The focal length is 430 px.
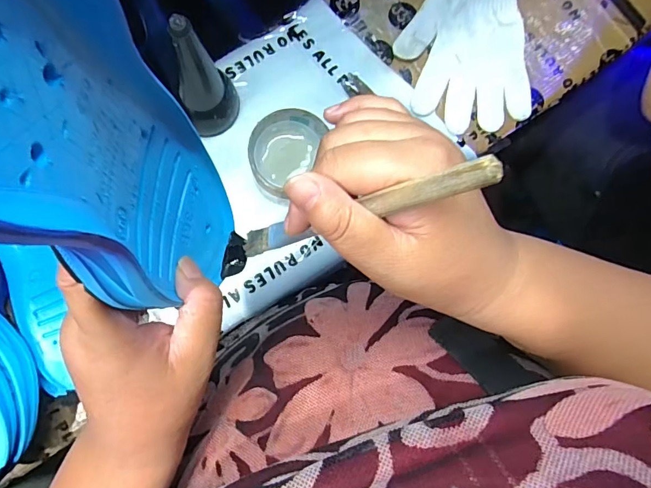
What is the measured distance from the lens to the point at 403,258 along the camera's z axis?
187mm

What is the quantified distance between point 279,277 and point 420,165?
276mm

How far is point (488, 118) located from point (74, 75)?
44.5 centimetres

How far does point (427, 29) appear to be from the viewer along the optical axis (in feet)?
1.58

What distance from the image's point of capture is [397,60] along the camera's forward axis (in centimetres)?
48.3

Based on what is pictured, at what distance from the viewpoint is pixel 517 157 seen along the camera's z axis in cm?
71.4

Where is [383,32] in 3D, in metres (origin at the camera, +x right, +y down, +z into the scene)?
(0.064, -0.237, 0.483)

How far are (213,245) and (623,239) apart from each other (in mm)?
608

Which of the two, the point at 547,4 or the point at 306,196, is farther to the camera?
the point at 547,4

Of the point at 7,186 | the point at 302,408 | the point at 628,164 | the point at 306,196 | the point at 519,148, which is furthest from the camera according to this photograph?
the point at 519,148

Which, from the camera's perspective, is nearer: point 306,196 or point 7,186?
point 7,186

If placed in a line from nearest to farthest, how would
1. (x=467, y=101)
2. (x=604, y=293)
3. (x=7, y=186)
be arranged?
(x=7, y=186), (x=604, y=293), (x=467, y=101)

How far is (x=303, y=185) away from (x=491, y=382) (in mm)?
162

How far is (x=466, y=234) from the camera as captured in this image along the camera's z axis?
19.3 cm

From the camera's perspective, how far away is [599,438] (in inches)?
6.72

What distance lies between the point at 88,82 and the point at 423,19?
17.49 inches

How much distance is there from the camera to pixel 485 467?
0.17 meters

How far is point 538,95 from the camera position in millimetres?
495

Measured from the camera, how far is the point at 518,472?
0.16 m

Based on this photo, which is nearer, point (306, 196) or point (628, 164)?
point (306, 196)

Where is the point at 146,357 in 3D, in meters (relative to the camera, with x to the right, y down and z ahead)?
(-0.086, 0.054, 0.200)

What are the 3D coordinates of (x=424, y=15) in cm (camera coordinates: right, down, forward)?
(10.9, -25.6, 48.6)

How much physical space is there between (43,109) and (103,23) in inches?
1.27
